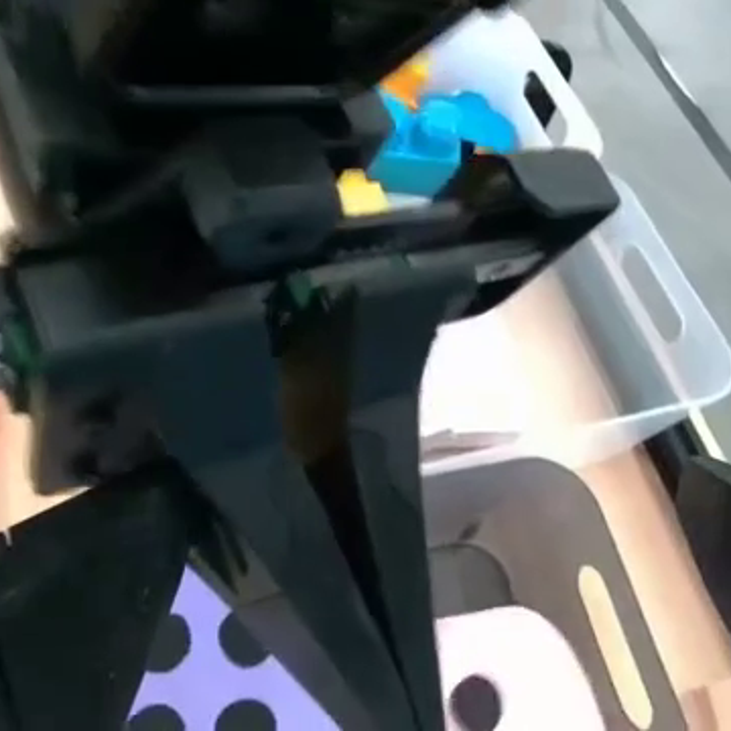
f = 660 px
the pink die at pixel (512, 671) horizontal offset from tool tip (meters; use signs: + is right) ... +0.031
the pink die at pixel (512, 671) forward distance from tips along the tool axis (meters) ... 0.066
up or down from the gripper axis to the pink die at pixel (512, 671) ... down
